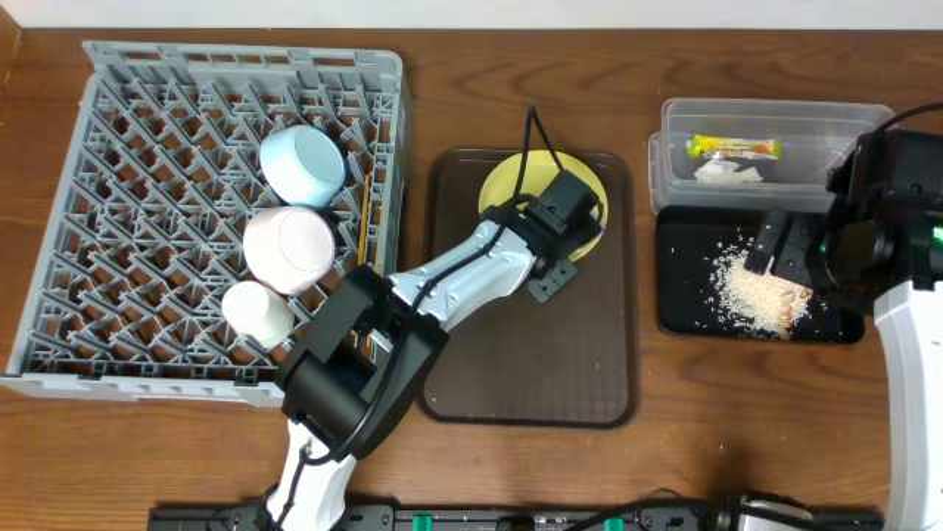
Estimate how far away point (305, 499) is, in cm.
60.7
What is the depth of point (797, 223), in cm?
64.2
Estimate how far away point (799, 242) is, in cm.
64.1
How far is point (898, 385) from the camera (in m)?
0.46
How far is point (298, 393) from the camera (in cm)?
51.1
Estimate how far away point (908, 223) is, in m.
0.46
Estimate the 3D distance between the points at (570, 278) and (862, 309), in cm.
31.7
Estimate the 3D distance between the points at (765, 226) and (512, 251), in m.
0.26
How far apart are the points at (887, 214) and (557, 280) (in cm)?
40.3
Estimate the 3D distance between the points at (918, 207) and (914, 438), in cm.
18.7
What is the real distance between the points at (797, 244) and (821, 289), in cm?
4.8
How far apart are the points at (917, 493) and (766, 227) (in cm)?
30.9
